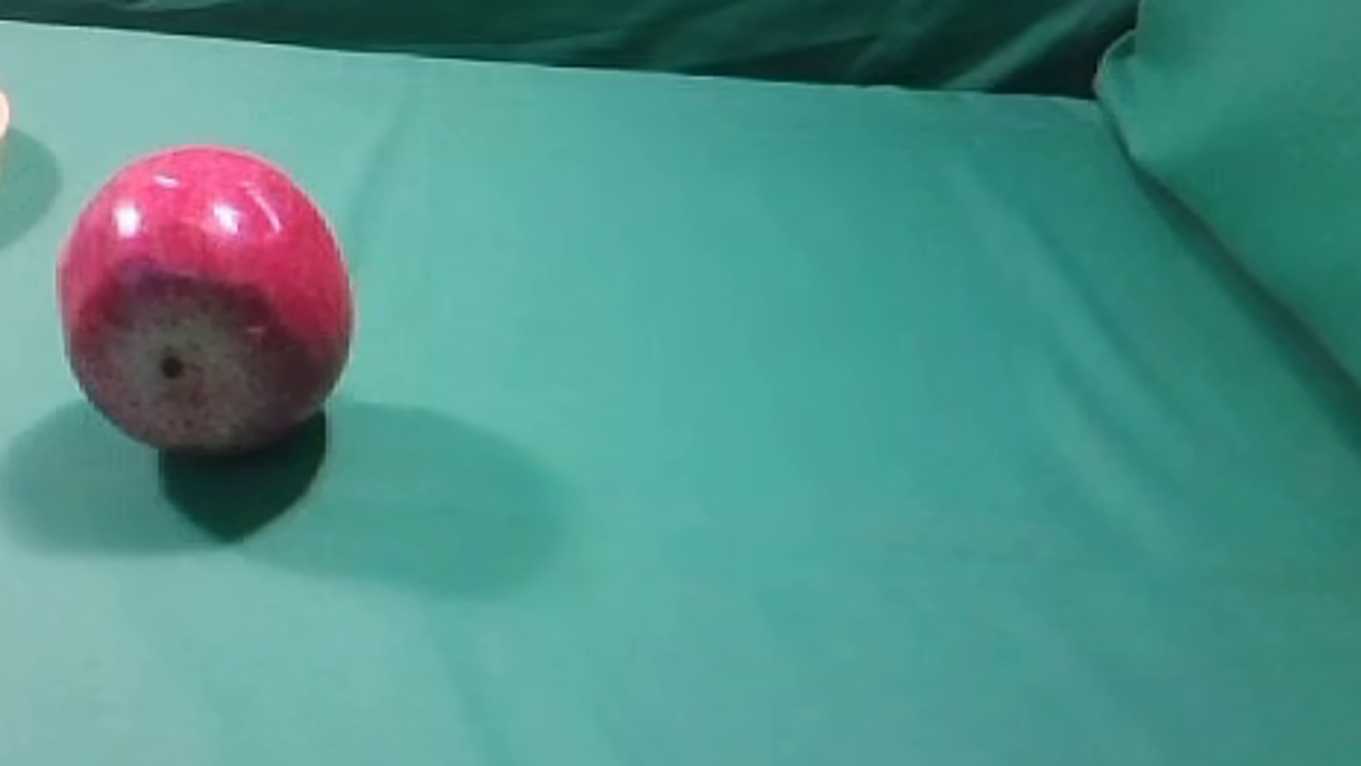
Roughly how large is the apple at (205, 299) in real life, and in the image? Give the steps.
Physical span ≈ 7.9 cm
Edge pixels: (205, 148), (205, 450)
Span in pixels = 450 - 148 = 302 px
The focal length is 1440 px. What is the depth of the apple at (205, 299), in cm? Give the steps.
Depth = focal length * physical span / span in pixels = 1440 * 7.9 / 302 = 37.7 cm
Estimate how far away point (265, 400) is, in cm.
38.0
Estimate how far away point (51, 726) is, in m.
0.326
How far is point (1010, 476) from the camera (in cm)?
41.3
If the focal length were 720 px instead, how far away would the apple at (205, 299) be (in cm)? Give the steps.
Depth = focal length * physical span / span in pixels = 720 * 7.9 / 302 = 18.8 cm
